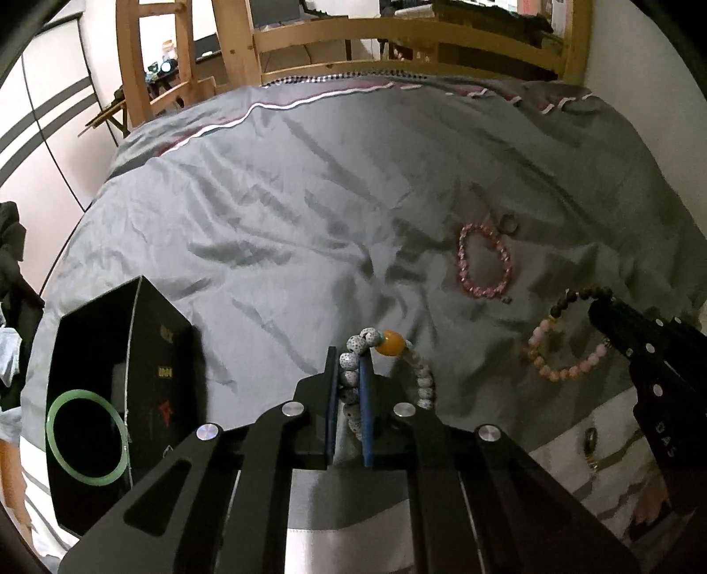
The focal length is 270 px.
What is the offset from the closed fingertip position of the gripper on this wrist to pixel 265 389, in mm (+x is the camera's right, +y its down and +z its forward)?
(-48, 19, 13)

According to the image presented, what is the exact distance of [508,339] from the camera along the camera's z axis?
0.537ft

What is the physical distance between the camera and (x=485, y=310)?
0.179 metres

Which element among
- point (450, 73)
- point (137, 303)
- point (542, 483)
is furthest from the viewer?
point (450, 73)

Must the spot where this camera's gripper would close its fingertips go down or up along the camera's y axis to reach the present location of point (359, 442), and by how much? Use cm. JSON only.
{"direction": "down", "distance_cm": 4.2}

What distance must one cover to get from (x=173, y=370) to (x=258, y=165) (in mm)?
217

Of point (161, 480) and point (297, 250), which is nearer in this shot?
point (161, 480)

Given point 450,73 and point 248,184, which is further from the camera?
point 450,73

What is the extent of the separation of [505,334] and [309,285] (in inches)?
5.44

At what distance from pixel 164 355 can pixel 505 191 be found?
33.1cm

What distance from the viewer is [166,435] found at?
11.1 centimetres

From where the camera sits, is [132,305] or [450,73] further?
[450,73]

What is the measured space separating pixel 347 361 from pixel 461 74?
0.866 metres

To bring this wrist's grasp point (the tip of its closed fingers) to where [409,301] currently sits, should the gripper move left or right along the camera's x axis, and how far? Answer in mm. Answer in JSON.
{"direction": "right", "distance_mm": 39}

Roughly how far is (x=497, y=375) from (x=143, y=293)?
229 millimetres

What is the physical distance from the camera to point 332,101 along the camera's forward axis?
13.58 inches

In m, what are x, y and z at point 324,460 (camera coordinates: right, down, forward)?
(-0.007, 0.045, 0.064)

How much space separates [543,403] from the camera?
13.8 centimetres

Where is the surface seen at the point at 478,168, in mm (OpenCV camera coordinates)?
(141, -139, 256)

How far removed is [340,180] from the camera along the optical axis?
0.230 metres

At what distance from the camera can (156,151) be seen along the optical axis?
1.144ft

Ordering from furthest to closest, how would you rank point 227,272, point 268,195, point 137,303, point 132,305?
point 268,195
point 227,272
point 132,305
point 137,303

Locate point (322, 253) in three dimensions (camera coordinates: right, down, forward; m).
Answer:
(-0.020, -0.029, 0.191)

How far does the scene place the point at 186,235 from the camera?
0.734 ft

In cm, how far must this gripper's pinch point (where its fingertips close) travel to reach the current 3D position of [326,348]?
2.6

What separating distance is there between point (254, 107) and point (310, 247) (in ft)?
1.084

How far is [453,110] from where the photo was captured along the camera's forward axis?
1.016 feet
